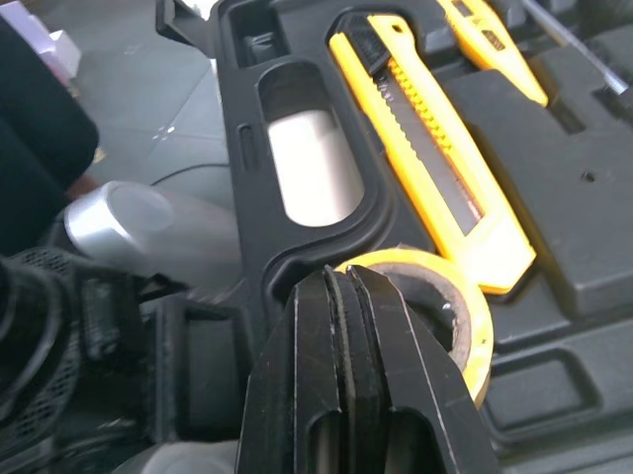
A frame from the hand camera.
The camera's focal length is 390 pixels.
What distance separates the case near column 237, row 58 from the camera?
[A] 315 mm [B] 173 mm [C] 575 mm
B
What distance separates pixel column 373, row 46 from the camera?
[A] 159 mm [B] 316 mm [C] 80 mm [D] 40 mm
A
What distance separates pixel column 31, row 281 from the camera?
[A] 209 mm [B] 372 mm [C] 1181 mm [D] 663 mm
A
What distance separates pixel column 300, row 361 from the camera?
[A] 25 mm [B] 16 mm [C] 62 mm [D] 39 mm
C
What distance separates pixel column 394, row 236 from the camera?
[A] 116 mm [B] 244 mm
A
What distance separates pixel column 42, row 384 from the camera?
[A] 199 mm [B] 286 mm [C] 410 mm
A
